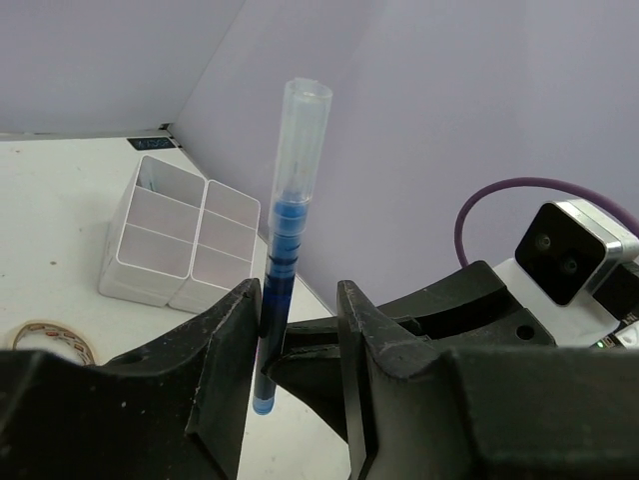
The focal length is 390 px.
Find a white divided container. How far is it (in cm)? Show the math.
Position in the image: (230, 217)
Endpoints: (195, 244), (252, 262)
Span in pixels = sqrt((252 - 195)^2 + (262 - 244)^2) = 60 px
Physical span: about 9.1 cm
Distance from the camera = focal length * physical span / span in pixels = 390 * 9.1 / 60 = 59.1 cm
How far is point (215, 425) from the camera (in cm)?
8.5
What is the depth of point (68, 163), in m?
0.618
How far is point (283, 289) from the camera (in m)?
0.124
